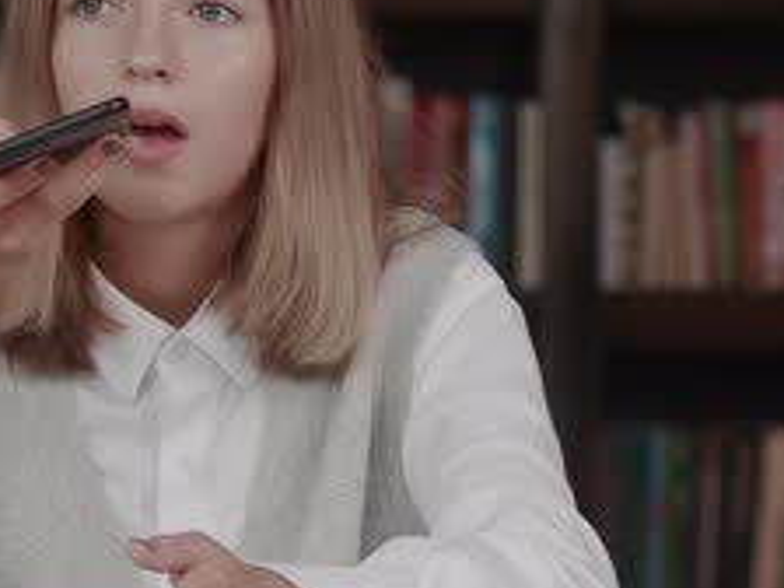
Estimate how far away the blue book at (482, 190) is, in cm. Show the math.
Endpoints: (488, 93), (484, 253)
True size ≈ 17.5 cm
Apparent size = √((488 - 484)² + (253 - 93)²) = 160 px
Focal length ≈ 2520 px
Depth = focal length · true size / apparent size = 2520 · 17.5 / 160 = 275.6 cm
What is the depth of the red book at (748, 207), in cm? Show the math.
Endpoints: (745, 107), (751, 286)
True size ≈ 20.1 cm
Apparent size = √((751 - 745)² + (286 - 107)²) = 179 px
Depth = focal length · true size / apparent size = 2520 · 20.1 / 179 = 283.0 cm
